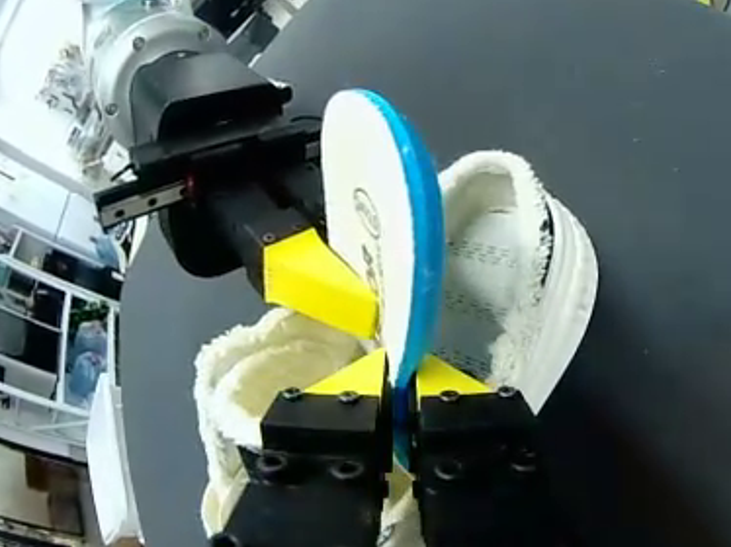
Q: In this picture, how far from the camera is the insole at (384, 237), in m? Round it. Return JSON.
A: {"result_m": 0.10}
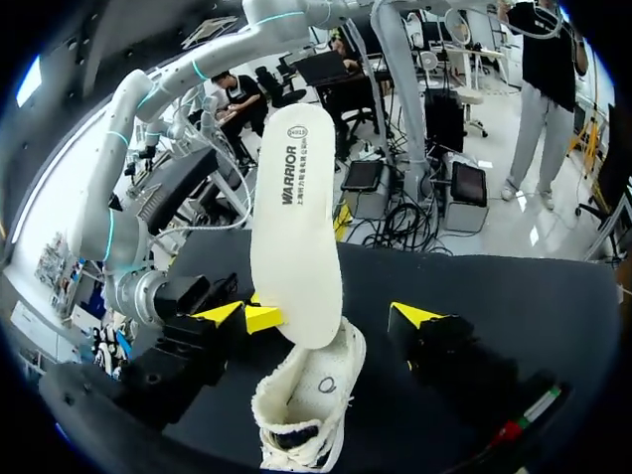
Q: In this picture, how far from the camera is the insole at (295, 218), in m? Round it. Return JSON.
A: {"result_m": 0.17}
